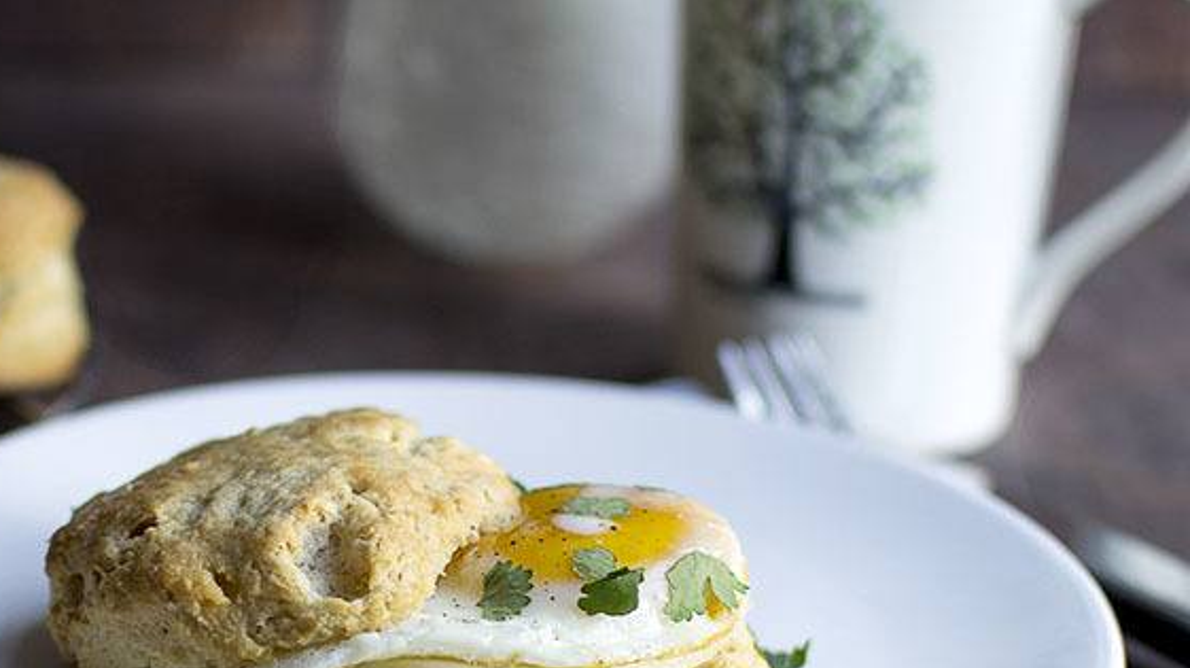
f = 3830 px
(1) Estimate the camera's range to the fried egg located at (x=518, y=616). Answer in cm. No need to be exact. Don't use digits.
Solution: fifty-five centimetres
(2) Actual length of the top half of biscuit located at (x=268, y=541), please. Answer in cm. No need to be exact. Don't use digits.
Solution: seven centimetres
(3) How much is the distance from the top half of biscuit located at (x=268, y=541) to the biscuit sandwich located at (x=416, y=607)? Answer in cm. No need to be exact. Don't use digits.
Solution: two centimetres
